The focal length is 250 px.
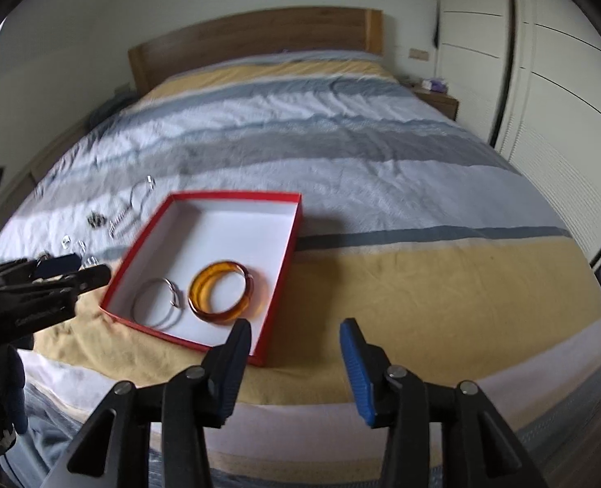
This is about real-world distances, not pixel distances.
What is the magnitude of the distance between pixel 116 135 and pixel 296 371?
117.5 centimetres

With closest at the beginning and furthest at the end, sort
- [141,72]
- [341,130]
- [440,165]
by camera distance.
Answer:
[440,165], [341,130], [141,72]

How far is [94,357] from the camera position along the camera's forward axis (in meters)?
0.199

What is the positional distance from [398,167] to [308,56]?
49.67 inches

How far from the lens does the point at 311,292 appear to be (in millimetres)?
255

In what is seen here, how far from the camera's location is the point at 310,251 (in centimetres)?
29.2

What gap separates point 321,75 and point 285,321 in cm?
127.4

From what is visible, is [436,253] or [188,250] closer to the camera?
[436,253]

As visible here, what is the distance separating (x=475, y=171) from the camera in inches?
15.94

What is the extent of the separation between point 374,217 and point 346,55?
142.4 centimetres

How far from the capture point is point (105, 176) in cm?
52.0

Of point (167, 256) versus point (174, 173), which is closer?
point (167, 256)

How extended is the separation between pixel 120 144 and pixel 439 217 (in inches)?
38.94

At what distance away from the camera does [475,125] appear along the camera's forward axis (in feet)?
3.915

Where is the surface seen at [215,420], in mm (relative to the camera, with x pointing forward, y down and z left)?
(57, 52, 25)

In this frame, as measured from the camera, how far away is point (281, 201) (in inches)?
12.65

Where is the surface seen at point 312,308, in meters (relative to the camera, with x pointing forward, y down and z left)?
(0.242, 0.063, -0.012)

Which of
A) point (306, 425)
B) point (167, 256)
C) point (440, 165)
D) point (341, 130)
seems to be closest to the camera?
point (306, 425)

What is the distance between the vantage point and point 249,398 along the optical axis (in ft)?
0.598

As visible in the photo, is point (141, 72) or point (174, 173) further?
point (141, 72)

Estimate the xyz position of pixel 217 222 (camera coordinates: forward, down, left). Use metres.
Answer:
(0.340, -0.031, 0.116)

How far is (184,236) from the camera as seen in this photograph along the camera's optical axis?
0.328 metres

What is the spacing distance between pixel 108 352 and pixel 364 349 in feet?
0.923
